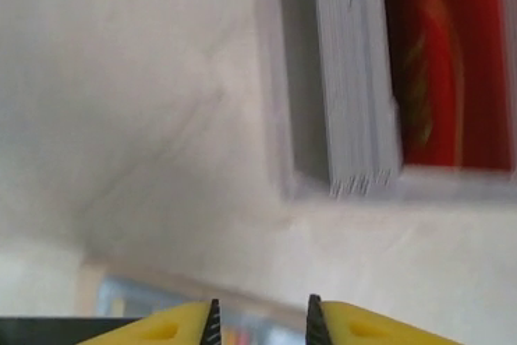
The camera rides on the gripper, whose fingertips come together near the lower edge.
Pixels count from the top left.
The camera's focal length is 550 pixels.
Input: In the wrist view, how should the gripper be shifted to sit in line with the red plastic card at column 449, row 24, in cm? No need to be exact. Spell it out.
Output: five centimetres right and three centimetres up
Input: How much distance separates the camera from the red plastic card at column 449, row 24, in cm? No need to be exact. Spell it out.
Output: fourteen centimetres
